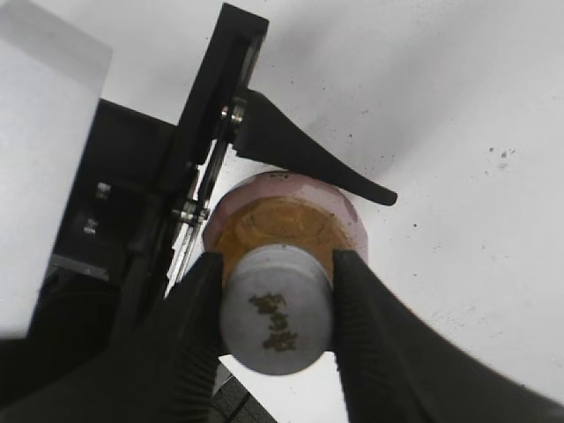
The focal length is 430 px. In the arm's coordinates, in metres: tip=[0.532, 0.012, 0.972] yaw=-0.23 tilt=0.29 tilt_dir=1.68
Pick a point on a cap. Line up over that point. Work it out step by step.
Cap: at (276, 318)
Spot straight below the gripper: (280, 286)
Error right in the image ≈ 0.001 m
Error up in the image ≈ -0.003 m
Image right, in the arm's axes = (cos(yaw), sin(yaw)) = (cos(-0.23), sin(-0.23)) = (0.974, -0.228)
Image up, in the arm's axes = (-sin(yaw), cos(yaw)) = (0.228, 0.974)
Move = error right · image right + error up · image up = 0.001 · (0.974, -0.228) + (-0.003) · (0.228, 0.974) = (0.000, -0.003) m
Goal = tip + move = (0.532, 0.012) + (0.000, -0.003) = (0.532, 0.009) m
Distance to move = √(0.000² + (-0.003)²) = 0.003 m
Lined up before the move (within 0.02 m)? 0.003 < 0.02, so yes
